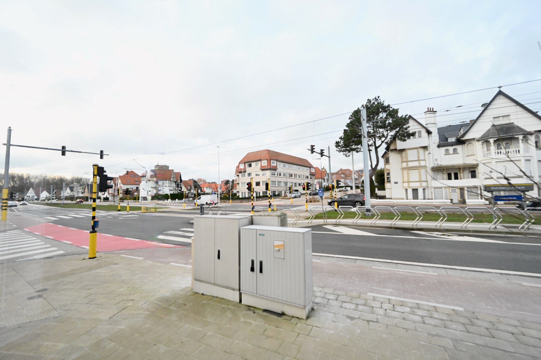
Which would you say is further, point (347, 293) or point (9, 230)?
point (9, 230)

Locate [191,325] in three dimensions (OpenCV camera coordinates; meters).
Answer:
(-1.18, 2.18, 3.33)

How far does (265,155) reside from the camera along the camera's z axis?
60125 mm

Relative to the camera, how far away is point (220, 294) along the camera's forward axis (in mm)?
4160

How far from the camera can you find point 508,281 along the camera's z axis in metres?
4.99

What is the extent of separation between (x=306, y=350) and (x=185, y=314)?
2.01 meters

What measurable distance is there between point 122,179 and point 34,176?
1.97 meters

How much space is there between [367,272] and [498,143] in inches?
163

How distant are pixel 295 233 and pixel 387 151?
38.1 meters

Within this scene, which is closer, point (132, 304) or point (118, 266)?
point (132, 304)

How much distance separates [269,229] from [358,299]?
2178mm

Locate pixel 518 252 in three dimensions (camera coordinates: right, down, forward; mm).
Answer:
(7968, 2337, 7145)

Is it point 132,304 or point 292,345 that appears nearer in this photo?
point 292,345

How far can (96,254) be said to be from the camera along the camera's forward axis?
8.20m

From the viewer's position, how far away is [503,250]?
7.45 meters

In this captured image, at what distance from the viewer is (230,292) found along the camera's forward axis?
4.06m

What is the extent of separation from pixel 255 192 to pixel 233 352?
193 ft

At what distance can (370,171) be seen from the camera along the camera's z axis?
4125 centimetres

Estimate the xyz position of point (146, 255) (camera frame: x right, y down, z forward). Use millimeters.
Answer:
(-4451, 2695, 7992)

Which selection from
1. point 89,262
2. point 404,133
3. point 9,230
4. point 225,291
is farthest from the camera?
point 404,133

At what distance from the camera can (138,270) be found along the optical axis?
6082mm

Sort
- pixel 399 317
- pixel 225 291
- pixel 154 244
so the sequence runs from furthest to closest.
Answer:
1. pixel 154 244
2. pixel 225 291
3. pixel 399 317

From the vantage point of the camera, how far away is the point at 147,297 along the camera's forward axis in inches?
168
